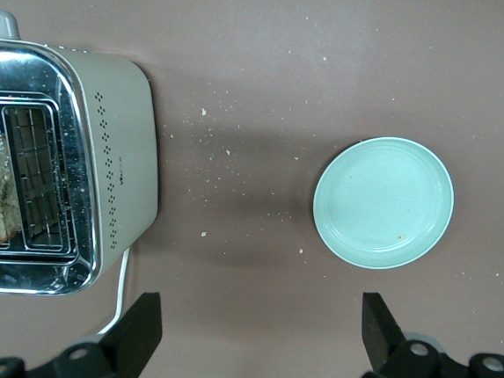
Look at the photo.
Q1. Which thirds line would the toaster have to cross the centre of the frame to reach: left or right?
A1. right

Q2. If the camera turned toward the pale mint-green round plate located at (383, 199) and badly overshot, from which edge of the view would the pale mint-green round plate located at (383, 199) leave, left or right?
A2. left

